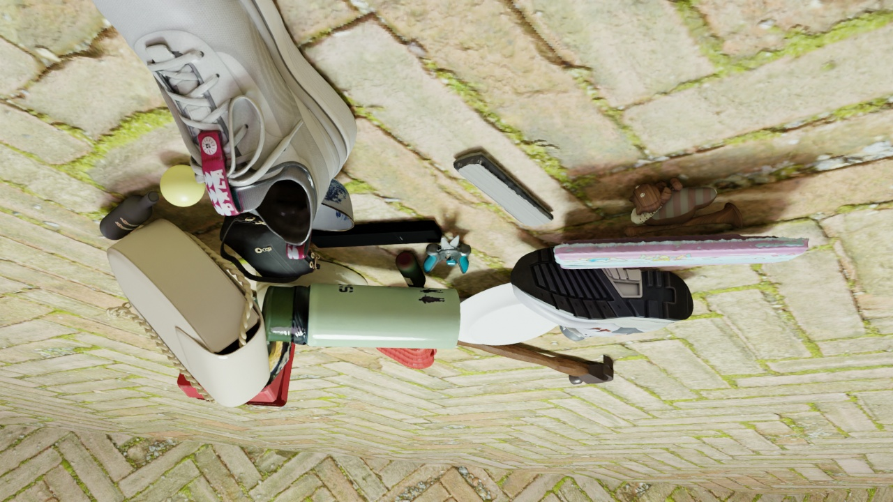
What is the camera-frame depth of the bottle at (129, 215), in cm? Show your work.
Edge pixels: (103, 236), (156, 192)
Physical size across the line of sight ≈ 7.4 cm
Size in the image = √((156 - 103)² + (236 - 192)²) = 69 px
Focal length ≈ 640 px
Distance = focal length × physical size / size in the image = 640 × 7.4 / 69 = 68.6 cm
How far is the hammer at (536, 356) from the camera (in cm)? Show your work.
Edge pixels: (458, 344), (614, 367)
Physical size across the line of sight ≈ 26.6 cm
Size in the image = √((614 - 458)² + (367 - 344)²) = 158 px
Distance = focal length × physical size / size in the image = 640 × 26.6 / 158 = 107.7 cm
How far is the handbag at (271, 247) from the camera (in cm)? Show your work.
Edge pixels: (225, 218), (310, 273)
Physical size across the line of sight ≈ 11.4 cm
Size in the image = √((310 - 225)² + (273 - 218)²) = 101 px
Distance = focal length × physical size / size in the image = 640 × 11.4 / 101 = 72.2 cm
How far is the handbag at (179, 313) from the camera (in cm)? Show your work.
Edge pixels: (130, 232), (265, 387)
Physical size across the line of sight ≈ 23.1 cm
Size in the image = √((265 - 130)² + (387 - 232)²) = 206 px
Distance = focal length × physical size / size in the image = 640 × 23.1 / 206 = 71.8 cm
